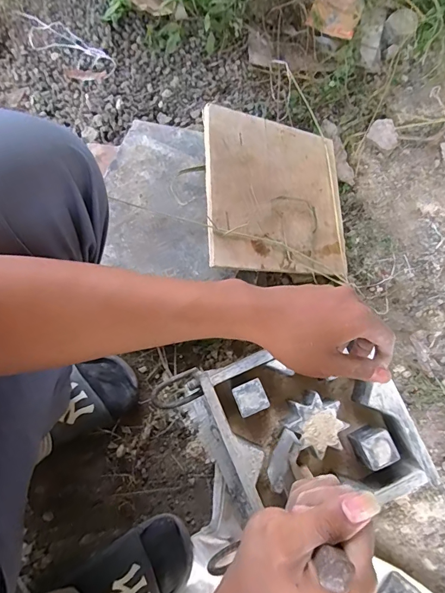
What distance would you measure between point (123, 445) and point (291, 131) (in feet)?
1.861

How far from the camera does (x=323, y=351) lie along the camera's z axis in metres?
0.319

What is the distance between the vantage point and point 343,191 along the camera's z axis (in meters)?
0.700

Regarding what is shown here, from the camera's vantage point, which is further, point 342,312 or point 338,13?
point 338,13

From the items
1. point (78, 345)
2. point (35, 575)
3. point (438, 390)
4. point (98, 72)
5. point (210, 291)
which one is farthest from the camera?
point (98, 72)

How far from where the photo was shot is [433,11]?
70.0 cm

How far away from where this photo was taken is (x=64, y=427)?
0.548 meters

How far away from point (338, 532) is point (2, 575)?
13.06 inches

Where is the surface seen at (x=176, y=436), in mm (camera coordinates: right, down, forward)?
(-73, 222, 621)

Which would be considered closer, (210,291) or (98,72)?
(210,291)

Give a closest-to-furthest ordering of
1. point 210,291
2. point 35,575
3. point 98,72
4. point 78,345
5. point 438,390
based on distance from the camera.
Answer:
point 78,345, point 210,291, point 35,575, point 438,390, point 98,72

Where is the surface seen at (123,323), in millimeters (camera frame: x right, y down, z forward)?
(-72, 19, 285)

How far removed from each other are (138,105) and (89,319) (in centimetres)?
55.0

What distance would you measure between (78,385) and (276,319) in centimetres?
39.4

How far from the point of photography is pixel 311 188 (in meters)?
0.641

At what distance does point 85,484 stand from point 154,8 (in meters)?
0.807

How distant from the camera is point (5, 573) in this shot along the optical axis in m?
0.375

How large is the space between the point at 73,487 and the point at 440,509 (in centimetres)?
56.3

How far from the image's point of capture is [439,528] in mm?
592

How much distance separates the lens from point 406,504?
599mm

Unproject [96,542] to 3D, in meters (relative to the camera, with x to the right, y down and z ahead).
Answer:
(-0.184, 0.360, 0.577)

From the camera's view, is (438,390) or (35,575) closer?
(35,575)

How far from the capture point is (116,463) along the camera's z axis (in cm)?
60.2
